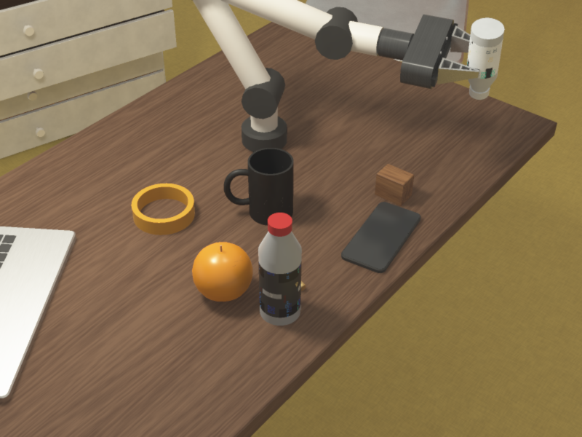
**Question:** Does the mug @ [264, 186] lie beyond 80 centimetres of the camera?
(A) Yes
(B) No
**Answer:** (A)

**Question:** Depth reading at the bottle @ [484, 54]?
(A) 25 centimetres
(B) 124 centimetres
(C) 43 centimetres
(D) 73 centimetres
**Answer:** (B)

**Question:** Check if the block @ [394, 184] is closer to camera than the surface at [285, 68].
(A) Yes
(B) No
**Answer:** (A)

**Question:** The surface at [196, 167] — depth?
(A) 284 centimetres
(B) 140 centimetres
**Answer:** (B)

